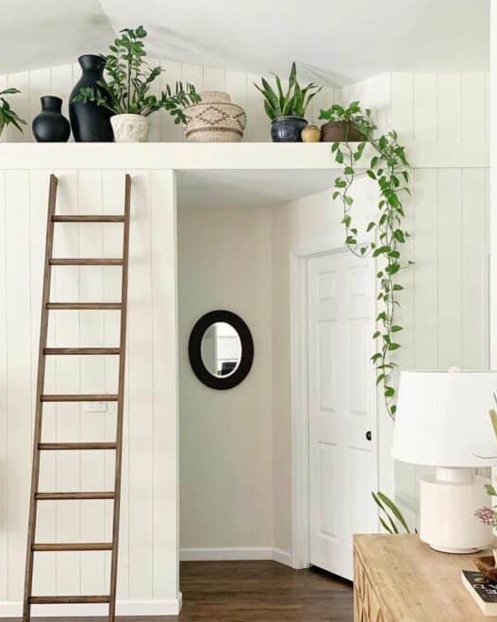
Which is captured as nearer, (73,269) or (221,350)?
(73,269)

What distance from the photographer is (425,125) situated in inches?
154

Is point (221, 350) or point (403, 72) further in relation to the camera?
point (221, 350)

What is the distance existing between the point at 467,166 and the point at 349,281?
0.93m

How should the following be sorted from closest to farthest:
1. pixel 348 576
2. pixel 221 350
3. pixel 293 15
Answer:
pixel 293 15 < pixel 348 576 < pixel 221 350

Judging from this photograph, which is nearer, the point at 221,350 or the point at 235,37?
the point at 235,37

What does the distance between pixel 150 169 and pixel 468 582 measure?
2.96m

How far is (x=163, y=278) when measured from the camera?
154 inches

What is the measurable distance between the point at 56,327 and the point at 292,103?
5.77 ft

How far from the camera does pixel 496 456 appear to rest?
66.2 inches

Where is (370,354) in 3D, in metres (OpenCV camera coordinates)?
(0.70, 0.25, 4.13)

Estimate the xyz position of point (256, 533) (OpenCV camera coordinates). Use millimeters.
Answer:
(51, 1524, 4840)

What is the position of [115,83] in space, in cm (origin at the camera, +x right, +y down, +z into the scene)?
(-70, -120, 396)

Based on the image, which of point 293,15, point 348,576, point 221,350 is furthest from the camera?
point 221,350

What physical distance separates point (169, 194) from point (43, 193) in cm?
67

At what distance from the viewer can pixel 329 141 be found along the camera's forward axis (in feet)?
12.9

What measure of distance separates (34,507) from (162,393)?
855mm

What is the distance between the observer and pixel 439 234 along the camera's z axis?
12.8 ft

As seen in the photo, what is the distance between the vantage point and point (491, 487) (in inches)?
59.1

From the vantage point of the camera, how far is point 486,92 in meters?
3.92

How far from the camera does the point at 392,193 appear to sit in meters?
3.81

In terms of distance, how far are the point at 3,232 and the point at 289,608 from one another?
8.31ft

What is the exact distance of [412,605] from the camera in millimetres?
1392
